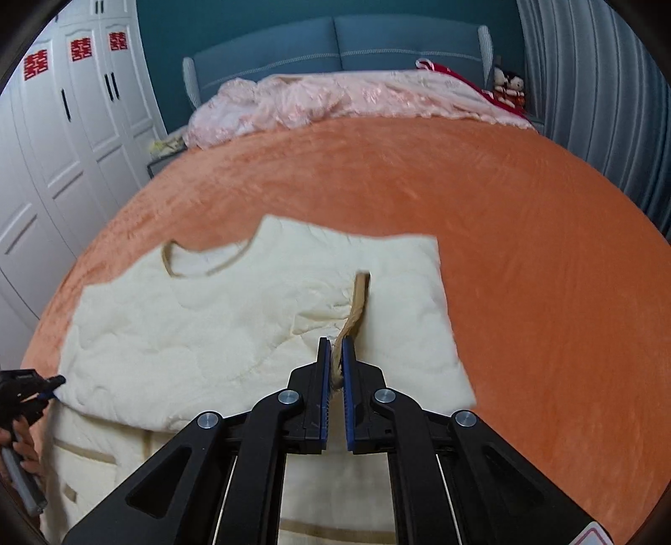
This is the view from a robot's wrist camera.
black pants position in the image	not found
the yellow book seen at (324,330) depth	no yellow book in this image
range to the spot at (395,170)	48.6 centimeters
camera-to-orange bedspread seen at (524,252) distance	28.5 centimeters
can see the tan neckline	yes
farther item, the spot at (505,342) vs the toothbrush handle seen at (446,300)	not in frame
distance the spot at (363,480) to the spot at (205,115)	151.6 centimeters
